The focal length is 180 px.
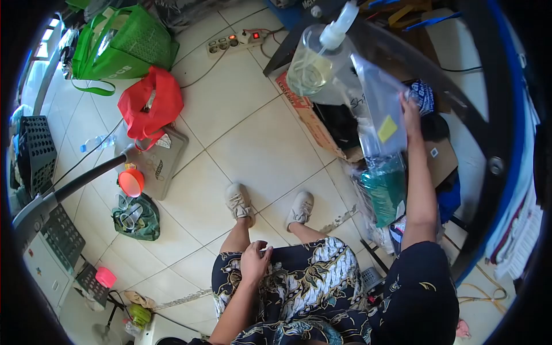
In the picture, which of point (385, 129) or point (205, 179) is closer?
point (385, 129)

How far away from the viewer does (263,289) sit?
40.0 centimetres

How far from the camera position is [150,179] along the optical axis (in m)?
0.659

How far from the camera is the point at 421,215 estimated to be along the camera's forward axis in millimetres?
262

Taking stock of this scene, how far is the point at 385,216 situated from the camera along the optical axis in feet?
2.083

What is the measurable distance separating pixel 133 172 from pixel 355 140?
2.971ft

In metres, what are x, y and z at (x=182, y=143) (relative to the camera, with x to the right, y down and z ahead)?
(-0.395, -0.091, 0.655)

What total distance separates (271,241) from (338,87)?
841mm

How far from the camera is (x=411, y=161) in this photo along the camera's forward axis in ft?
1.063

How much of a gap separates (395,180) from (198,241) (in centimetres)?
99.8

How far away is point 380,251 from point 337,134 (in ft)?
2.751

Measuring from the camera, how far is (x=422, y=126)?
600mm

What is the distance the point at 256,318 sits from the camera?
30.9 cm

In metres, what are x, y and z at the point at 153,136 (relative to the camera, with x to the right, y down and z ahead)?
(-0.508, -0.115, 0.585)

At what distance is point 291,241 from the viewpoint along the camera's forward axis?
924mm

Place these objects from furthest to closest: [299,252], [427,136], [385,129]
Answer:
[427,136] → [299,252] → [385,129]

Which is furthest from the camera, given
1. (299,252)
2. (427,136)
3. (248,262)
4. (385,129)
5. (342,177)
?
(342,177)

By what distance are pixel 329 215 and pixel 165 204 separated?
0.904 meters

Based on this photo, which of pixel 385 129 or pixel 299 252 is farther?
pixel 299 252

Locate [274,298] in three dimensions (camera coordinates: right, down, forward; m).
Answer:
(-0.009, 0.354, 0.371)

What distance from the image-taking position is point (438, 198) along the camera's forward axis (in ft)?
1.687

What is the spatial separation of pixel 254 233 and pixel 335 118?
0.769m
